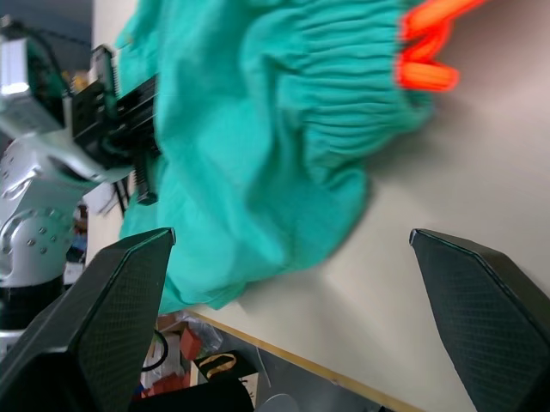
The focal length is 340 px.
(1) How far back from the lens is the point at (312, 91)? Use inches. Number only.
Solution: 3.5
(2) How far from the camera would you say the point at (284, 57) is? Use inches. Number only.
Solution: 3.4
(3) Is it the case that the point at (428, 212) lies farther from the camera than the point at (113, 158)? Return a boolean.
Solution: False
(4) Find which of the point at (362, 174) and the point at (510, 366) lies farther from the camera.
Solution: point at (362, 174)
